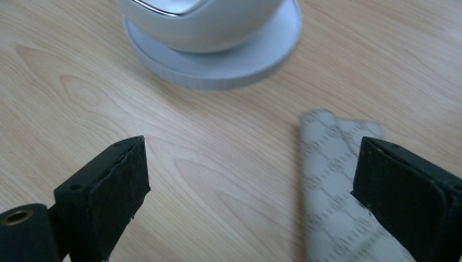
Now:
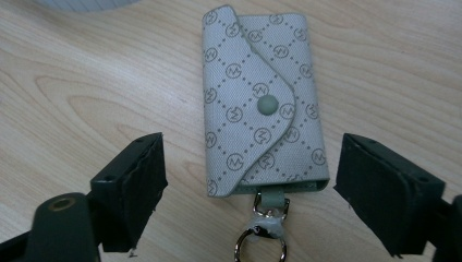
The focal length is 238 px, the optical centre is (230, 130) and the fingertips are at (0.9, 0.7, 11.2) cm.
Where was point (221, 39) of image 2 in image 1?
[323, 137]
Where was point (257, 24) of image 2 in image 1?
[346, 127]
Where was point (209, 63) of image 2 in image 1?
[313, 155]
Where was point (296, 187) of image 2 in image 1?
out of view
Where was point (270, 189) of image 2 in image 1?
out of view
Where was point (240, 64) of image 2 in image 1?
[340, 161]
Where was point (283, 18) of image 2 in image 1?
[367, 125]
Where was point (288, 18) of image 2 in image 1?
[370, 126]
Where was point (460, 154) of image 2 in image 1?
out of view
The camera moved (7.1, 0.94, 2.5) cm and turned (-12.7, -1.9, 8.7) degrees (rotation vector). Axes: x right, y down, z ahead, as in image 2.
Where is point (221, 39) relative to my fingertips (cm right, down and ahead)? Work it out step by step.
Match in image 1: (323, 137)
Lens distortion: small
Corrected for the turn = (323, 137) rotated by (12.7, 1.9, -8.7) degrees = (331, 68)
Parallax in x = 331 - 221 = 110 px
Pixels from centre = 331 - 230 = 101 px
Depth = (focal length × move right - pixels from centre × move ahead) / parallax = (238 × 7.1 - 101 × 2.5) / 110 = (1689.8 - 252.5) / 110 = 1437.3 / 110 = 13.1 cm
Right of the camera = (x - centre x) × depth / focal length = (221 - 230) × 13.1 / 238 = -0.5 cm
Down from the camera = (y - centre y) × depth / focal length = (39 - 130) × 13.1 / 238 = -5.0 cm
From the fingertips = (right, down, depth) - fingertips = (-0.5, -5.0, 13.1) - (0.9, 0.7, 11.2) = (-1.4, -5.7, 1.9) cm
Would closing now pinch that exact spot? no
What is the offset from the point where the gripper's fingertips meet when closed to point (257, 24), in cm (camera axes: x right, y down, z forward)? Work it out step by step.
Match in image 1: (346, 127)
Lens distortion: small
Corrected for the turn = (346, 127) rotated by (12.7, 1.9, -8.7) degrees = (354, 53)
Parallax in x = 354 - 257 = 97 px
Pixels from centre = 354 - 230 = 124 px
Depth = (focal length × move right - pixels from centre × move ahead) / parallax = (238 × 7.1 - 124 × 2.5) / 97 = (1689.8 - 310) / 97 = 1379.8 / 97 = 14.2 cm
Right of the camera = (x - centre x) × depth / focal length = (257 - 230) × 14.2 / 238 = 1.6 cm
Down from the camera = (y - centre y) × depth / focal length = (24 - 130) × 14.2 / 238 = -6.3 cm
From the fingertips = (right, down, depth) - fingertips = (1.6, -6.3, 14.2) - (0.9, 0.7, 11.2) = (0.7, -7.0, 3.0) cm
Would closing now pinch that exact spot? no
